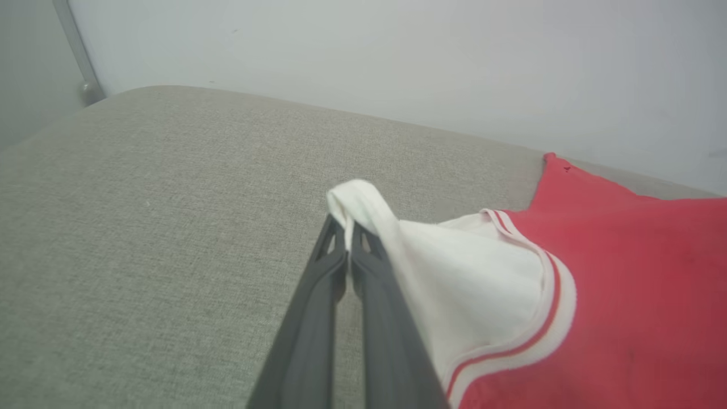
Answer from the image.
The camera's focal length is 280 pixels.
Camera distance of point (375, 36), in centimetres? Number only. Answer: 50.6
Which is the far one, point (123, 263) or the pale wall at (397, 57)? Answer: pale wall at (397, 57)
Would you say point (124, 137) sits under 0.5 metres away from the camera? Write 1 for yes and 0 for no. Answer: 1
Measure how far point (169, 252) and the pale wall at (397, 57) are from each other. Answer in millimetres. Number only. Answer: 494
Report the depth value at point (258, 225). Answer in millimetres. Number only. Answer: 210
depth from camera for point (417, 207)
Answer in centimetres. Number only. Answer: 25.4
